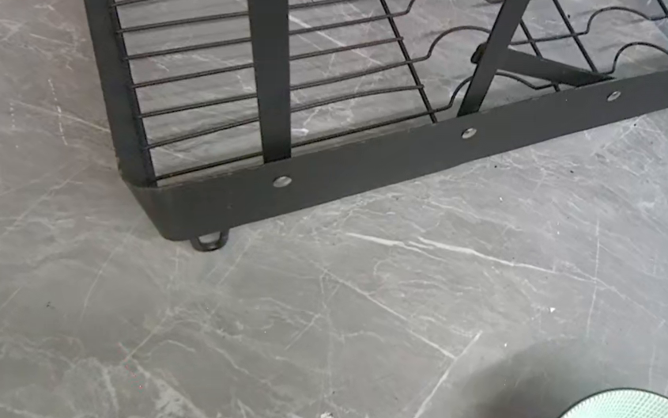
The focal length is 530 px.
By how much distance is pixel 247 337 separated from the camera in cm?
28.5

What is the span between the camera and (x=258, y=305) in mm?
291

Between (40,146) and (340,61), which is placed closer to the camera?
(40,146)

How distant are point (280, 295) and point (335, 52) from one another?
0.503 feet

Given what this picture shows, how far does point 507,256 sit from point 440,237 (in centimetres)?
4.2

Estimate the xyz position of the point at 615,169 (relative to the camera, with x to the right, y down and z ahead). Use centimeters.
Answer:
(19.3, -2.5, 33.0)

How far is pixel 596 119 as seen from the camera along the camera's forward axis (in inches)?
12.09

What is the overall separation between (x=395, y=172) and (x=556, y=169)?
11.8cm

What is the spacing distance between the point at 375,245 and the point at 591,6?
10.29 inches

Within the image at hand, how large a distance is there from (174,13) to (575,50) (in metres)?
0.274

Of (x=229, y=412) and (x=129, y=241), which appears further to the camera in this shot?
(x=129, y=241)

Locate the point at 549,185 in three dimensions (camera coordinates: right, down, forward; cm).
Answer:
(14.1, -1.4, 32.3)

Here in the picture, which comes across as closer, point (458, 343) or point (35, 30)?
point (458, 343)

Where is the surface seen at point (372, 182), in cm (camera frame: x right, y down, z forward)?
(2.4, -1.4, 29.2)

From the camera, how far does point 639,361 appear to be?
280 mm

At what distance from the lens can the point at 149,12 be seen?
35.9 centimetres

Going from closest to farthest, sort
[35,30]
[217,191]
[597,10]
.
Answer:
[217,191]
[35,30]
[597,10]

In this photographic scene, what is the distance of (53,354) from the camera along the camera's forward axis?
0.281 metres

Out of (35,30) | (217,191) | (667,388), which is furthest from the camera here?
(35,30)

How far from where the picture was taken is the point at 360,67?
352mm

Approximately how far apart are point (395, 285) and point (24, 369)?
0.169 meters

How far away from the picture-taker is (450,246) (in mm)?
305

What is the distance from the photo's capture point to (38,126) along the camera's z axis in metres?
0.327
